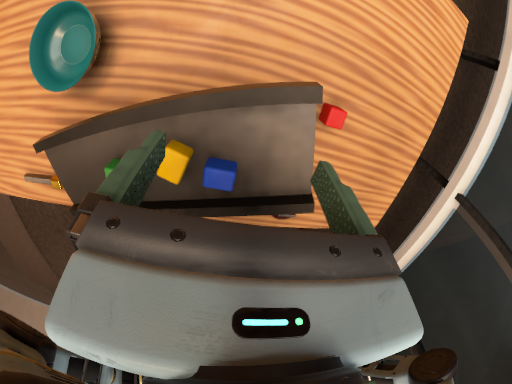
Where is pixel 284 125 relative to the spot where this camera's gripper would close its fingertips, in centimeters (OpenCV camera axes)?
(4.1, -5.0, 8.4)

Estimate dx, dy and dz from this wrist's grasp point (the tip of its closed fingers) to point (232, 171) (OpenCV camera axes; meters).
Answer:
(-0.018, 0.002, 0.095)

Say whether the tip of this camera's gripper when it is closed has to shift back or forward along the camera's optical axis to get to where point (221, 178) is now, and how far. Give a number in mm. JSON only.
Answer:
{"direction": "forward", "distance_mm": 98}

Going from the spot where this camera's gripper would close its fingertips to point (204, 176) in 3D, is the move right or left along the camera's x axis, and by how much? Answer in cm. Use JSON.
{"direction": "left", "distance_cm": 5.1}

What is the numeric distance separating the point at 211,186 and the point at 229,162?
3.6cm

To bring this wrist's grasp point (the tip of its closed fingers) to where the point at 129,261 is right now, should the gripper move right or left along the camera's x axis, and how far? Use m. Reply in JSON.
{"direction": "left", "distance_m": 0.024}

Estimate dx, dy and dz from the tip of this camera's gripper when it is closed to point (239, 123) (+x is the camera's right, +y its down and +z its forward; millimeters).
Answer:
(-10, -52, 84)

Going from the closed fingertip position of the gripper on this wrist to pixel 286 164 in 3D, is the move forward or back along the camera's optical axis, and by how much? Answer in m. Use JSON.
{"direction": "forward", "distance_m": 0.116}

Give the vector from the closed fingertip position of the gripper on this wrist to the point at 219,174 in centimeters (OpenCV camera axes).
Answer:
(-3.3, 0.5, 9.5)

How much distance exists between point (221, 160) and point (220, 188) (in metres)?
0.034

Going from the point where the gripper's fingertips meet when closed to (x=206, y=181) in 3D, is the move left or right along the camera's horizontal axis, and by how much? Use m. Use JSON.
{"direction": "left", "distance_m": 0.050}

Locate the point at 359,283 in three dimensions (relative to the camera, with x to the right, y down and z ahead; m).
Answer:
(0.032, 0.029, 0.058)

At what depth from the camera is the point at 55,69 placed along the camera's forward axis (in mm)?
210

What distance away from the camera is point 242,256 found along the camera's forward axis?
5.8cm

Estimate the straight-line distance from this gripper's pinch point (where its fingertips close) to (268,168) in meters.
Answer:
0.123

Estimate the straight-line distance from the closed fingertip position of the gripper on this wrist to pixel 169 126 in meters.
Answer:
0.139

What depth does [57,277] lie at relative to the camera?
6.018 feet

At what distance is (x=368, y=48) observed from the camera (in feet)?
0.964

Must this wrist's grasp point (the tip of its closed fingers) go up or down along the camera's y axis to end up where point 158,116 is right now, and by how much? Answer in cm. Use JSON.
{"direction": "up", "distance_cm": 5.7}

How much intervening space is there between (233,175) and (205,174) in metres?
0.033
